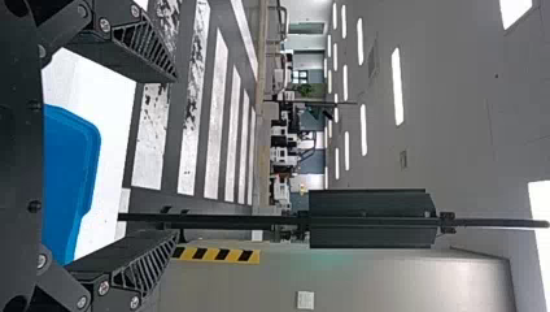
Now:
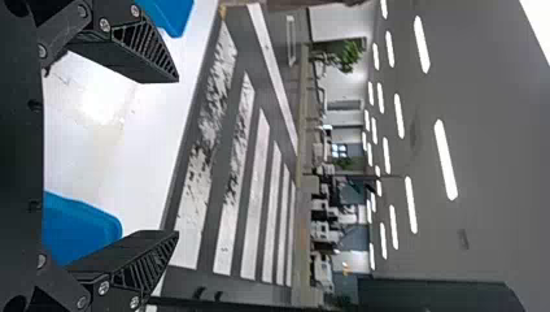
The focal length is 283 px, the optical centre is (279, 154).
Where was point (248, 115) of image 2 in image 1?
[204, 35]
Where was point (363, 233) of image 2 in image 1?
[320, 157]
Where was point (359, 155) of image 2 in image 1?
[320, 82]
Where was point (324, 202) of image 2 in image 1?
[284, 128]
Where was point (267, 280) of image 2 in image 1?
[229, 199]
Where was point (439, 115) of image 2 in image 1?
[397, 42]
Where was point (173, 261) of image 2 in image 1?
[138, 183]
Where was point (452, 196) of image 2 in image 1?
[398, 123]
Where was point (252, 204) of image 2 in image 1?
[212, 130]
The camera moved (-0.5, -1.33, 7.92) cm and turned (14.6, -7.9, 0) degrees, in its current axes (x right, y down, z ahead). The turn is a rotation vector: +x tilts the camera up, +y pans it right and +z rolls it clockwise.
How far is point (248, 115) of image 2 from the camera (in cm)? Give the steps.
Same point in image 1: (204, 35)
Lens distortion: small
Corrected for the turn = (204, 35) rotated by (-14.6, 7.9, 0) degrees = (248, 115)
Parallax in x = 248 − 248 = 0 px, too small to triangulate
Depth by eye ≈ 345.7 cm
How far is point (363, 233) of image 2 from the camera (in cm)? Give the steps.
Same point in image 1: (320, 157)
Lens distortion: small
Corrected for the turn = (320, 157) rotated by (-14.6, 7.9, 0) degrees = (363, 232)
Parallax in y = 232 − 233 = -1 px, too small to triangulate
Depth by eye ≈ 1247.9 cm
